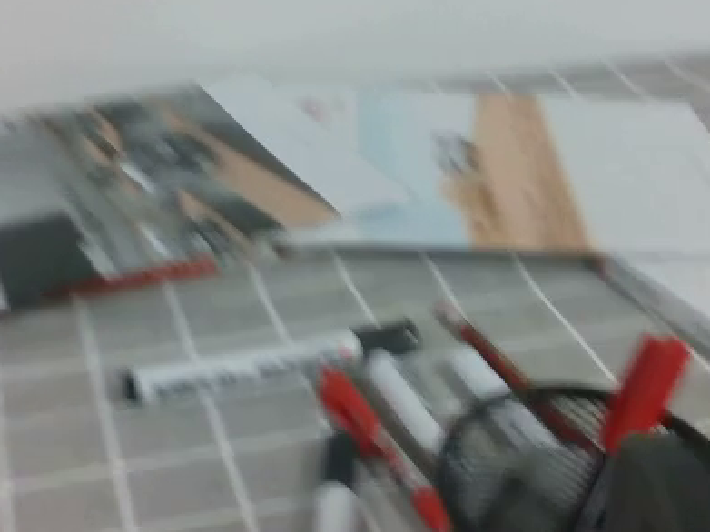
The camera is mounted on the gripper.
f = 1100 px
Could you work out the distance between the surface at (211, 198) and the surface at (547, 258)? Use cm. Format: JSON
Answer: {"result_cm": 19.3}
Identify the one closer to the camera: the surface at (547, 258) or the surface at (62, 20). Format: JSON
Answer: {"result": "surface at (547, 258)"}
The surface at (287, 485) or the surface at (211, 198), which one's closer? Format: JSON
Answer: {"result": "surface at (287, 485)"}
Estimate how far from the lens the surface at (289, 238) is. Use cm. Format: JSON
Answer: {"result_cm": 59.6}
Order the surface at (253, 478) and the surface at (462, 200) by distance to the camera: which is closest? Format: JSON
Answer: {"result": "surface at (253, 478)"}
